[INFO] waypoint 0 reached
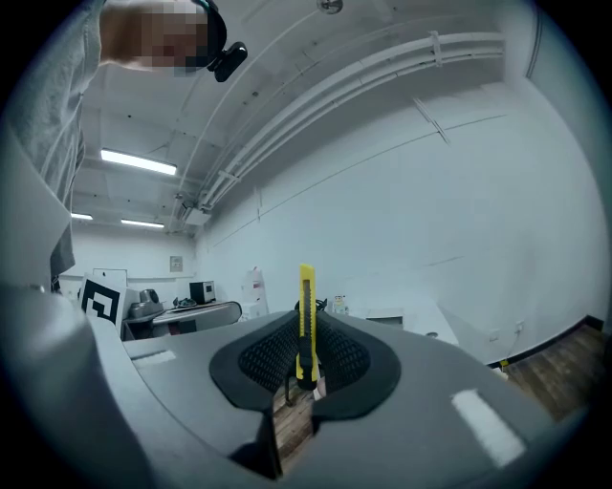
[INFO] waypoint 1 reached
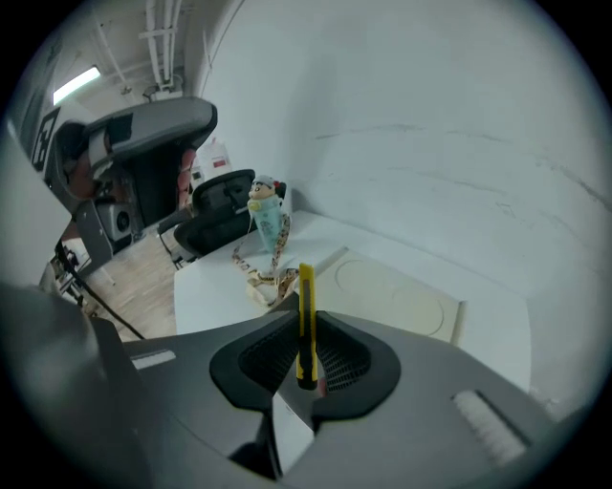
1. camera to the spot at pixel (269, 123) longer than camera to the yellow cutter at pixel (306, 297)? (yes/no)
Yes
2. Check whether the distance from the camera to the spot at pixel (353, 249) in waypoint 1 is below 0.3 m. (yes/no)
No
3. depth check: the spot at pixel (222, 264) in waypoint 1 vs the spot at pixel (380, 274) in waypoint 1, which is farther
The spot at pixel (222, 264) in waypoint 1
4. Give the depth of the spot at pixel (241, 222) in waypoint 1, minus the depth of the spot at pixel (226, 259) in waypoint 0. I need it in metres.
-2.25 m
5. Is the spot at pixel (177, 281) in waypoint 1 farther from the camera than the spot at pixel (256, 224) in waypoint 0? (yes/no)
No
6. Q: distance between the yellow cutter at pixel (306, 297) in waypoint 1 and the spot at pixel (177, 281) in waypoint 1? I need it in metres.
0.49 m
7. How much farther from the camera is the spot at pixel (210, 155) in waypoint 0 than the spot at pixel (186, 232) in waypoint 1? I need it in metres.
1.97 m
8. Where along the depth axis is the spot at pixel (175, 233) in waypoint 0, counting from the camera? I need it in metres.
4.21 m
